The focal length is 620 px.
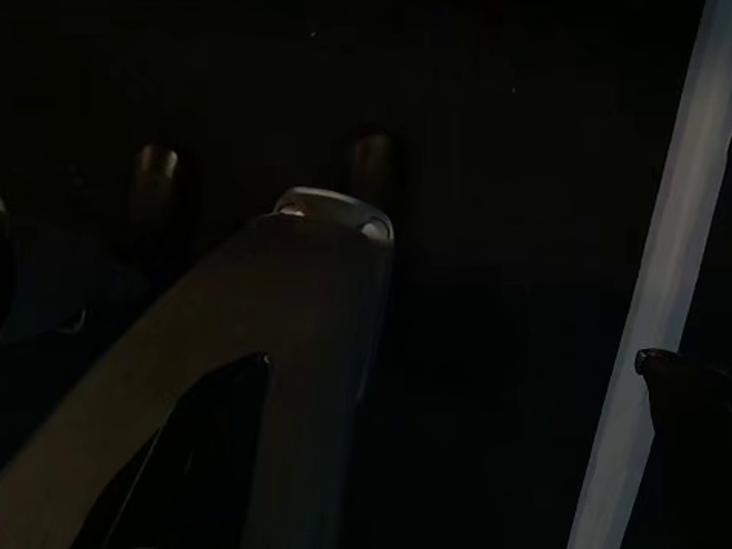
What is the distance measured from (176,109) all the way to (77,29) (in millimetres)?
118

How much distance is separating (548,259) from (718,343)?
208mm

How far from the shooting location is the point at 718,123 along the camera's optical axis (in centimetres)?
58.2

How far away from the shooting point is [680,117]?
0.583 metres

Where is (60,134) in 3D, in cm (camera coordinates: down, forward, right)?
(-14.0, 64.2, -30.4)

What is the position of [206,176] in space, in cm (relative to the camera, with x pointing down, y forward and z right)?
(-9.8, 63.5, -15.8)

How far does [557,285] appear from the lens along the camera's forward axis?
632mm

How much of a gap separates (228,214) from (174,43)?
0.170m

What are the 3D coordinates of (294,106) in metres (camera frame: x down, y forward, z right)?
(-0.163, 0.613, -0.069)

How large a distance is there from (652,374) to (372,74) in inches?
21.21

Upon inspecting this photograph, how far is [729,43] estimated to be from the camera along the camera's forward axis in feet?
1.856

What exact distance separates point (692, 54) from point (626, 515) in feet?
1.645

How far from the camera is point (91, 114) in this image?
63.5 centimetres

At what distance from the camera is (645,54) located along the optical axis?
57.4 centimetres

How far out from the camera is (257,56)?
1.990ft

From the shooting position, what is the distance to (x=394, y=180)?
61.8cm

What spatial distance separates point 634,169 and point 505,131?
133 millimetres

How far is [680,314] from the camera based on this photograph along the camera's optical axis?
631 millimetres
